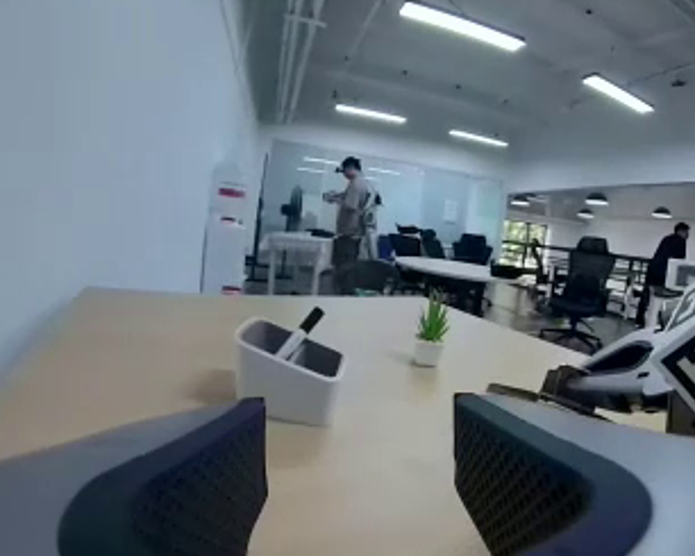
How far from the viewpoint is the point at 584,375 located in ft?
0.96

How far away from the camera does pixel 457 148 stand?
4.83 metres

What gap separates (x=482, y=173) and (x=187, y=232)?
174.64 inches

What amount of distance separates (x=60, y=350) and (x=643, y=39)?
17.827 ft

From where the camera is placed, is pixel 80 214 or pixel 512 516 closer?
pixel 512 516

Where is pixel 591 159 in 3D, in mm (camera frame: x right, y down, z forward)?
(3806, -1743, 4398)

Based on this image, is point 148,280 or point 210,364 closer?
point 210,364

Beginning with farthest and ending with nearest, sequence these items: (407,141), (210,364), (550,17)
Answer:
(407,141) > (550,17) > (210,364)

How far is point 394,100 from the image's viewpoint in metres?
4.91

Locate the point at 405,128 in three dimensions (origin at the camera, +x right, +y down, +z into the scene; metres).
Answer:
(0.891, -2.302, 4.893)

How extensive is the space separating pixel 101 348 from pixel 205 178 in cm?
200.7

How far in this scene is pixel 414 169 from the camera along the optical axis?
4902 mm

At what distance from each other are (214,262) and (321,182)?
9.308 ft

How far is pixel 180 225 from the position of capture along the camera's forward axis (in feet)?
5.66

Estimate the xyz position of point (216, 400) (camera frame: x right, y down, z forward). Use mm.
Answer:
(-157, 151, 400)

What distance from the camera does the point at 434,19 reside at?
2.40 meters

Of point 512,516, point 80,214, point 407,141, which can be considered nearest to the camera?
point 512,516

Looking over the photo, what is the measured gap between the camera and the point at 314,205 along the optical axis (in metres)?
4.98

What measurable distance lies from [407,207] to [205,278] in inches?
128.78

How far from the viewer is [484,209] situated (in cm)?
489.9

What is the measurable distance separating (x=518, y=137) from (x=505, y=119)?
380mm

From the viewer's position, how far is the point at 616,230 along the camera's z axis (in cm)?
446.9

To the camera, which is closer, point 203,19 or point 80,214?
point 80,214
